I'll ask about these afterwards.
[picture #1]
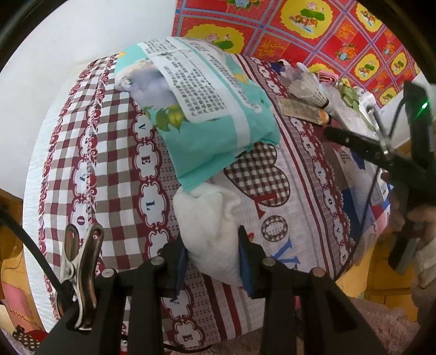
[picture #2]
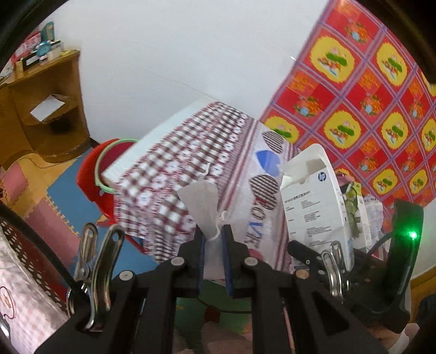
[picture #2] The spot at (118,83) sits 56cm from the camera.
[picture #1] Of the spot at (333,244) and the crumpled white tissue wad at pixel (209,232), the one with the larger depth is the spot at (333,244).
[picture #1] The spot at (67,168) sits 10cm from the camera.
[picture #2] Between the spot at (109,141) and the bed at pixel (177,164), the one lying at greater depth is the spot at (109,141).
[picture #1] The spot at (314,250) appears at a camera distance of 13cm.
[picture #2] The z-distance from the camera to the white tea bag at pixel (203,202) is 12cm.
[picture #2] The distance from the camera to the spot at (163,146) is 31cm.
